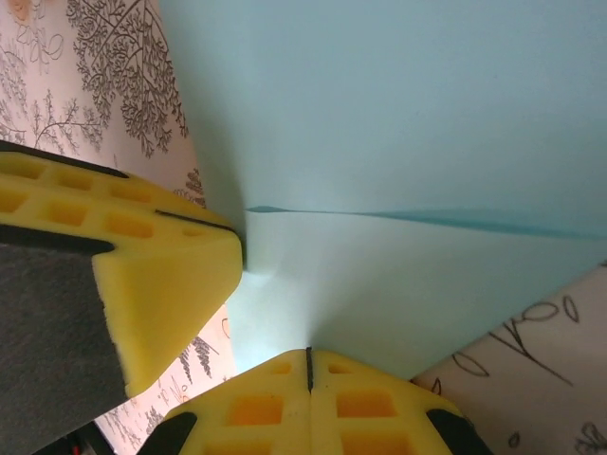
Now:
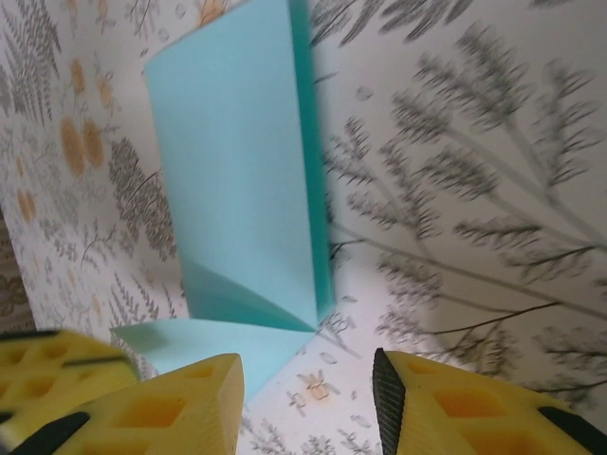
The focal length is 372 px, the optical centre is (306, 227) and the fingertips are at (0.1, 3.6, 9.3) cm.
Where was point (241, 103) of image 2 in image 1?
out of view
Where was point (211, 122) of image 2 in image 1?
out of view
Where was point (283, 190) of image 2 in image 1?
out of view
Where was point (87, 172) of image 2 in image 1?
[36, 13]
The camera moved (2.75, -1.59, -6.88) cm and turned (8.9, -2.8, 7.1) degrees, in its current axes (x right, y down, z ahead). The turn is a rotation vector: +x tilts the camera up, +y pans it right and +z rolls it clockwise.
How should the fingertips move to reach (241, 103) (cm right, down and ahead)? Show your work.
Same point in image 1: out of view, so can't triangulate
Estimated depth ≈ 12.4 cm
Right of the camera = (x − centre x) × depth ÷ focal length = (241 − 306) × 12.4 ÷ 372 = -2.2 cm
Down from the camera = (y − centre y) × depth ÷ focal length = (103 − 227) × 12.4 ÷ 372 = -4.1 cm
From the fingertips = (right, down, depth) − fingertips = (-2.2, -4.1, 12.4) − (0.1, 3.6, 9.3) = (-2.3, -7.7, 3.1) cm
If I closed now, would that point be between the fingertips? no
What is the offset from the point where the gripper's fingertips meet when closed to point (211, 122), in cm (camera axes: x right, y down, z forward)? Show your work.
Same point in image 1: out of view, so can't triangulate
Estimated depth ≈ 13.8 cm
Right of the camera = (x − centre x) × depth ÷ focal length = (211 − 306) × 13.8 ÷ 372 = -3.5 cm
Down from the camera = (y − centre y) × depth ÷ focal length = (122 − 227) × 13.8 ÷ 372 = -3.9 cm
From the fingertips = (right, down, depth) − fingertips = (-3.5, -3.9, 13.8) − (0.1, 3.6, 9.3) = (-3.6, -7.5, 4.5) cm
If I closed now, would that point be between the fingertips? no
